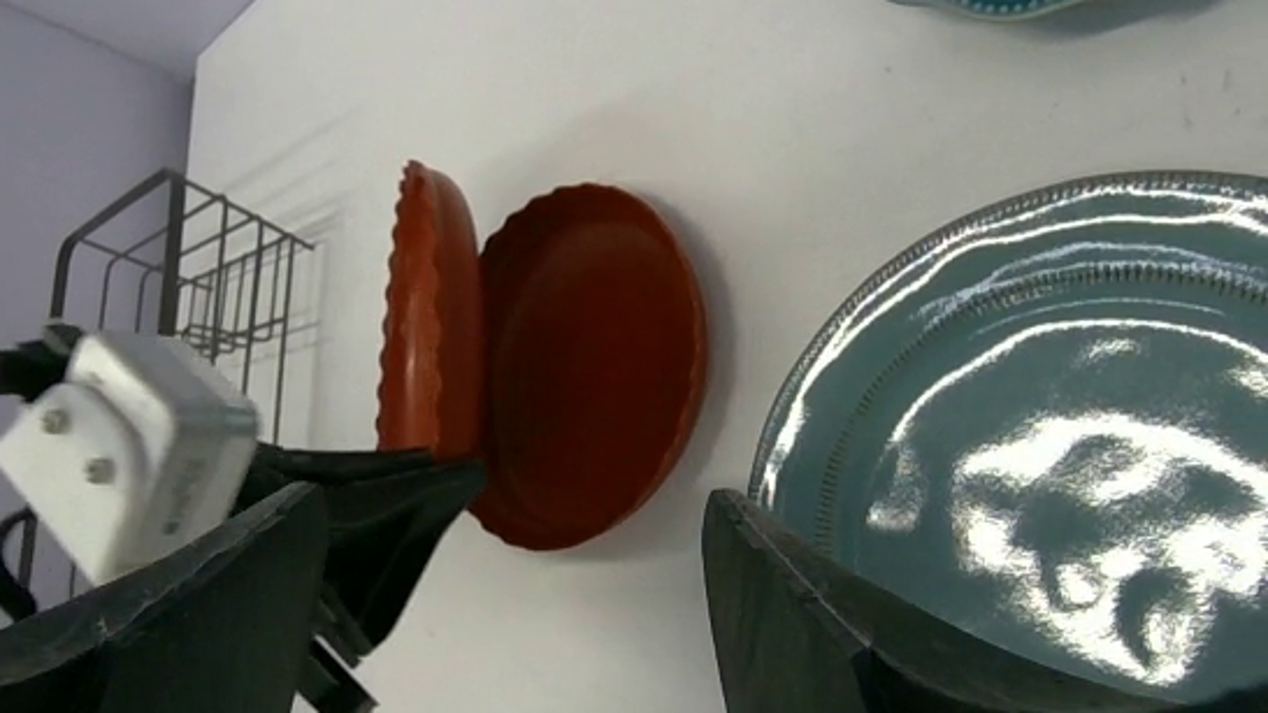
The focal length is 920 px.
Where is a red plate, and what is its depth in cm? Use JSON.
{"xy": [595, 312], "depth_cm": 43.2}
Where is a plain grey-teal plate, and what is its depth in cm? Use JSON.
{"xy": [1018, 433], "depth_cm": 28.5}
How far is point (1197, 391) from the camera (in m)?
0.253
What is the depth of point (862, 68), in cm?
34.8
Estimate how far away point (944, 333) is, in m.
0.298
